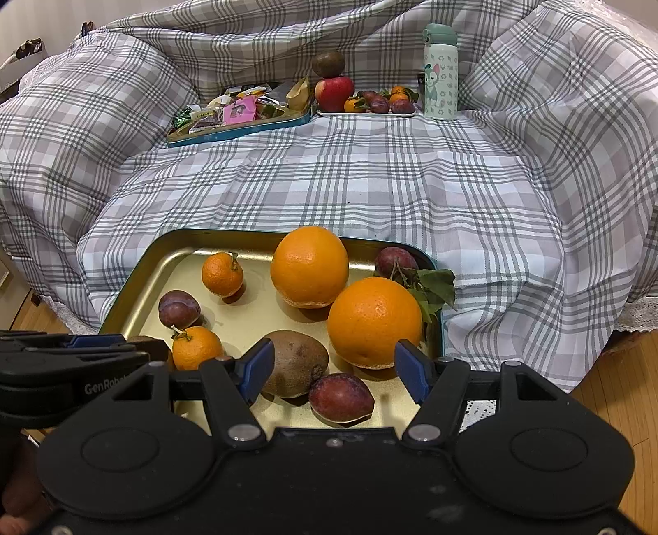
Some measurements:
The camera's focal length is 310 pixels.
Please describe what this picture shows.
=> A black gripper is positioned in front of a gold-coloured tray of assorted fruit on a checked cloth, with a second tray of small packaged items, a plate of fruit and a patterned bottle behind it.
How far does the spot at (490,280) sit from the bottle located at (441,72)? Report lengths in m. Number only.
=> 0.401
Does the mandarin located at (222,274) lie farther from the camera than the apple located at (334,94)? (Y/N)
=> N
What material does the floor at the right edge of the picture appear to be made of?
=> Wood or a wood-like laminate
Can you tell if the spot at (211,247) is closer to the camera than the red plum located at (341,397)? (Y/N)
=> N
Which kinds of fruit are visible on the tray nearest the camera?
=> Oranges, small mandarins, plums and a kiwi
Determine whether the bottle located at (441,72) is positioned at a distance of less than 0.2 m from the camera. (Y/N)
=> N
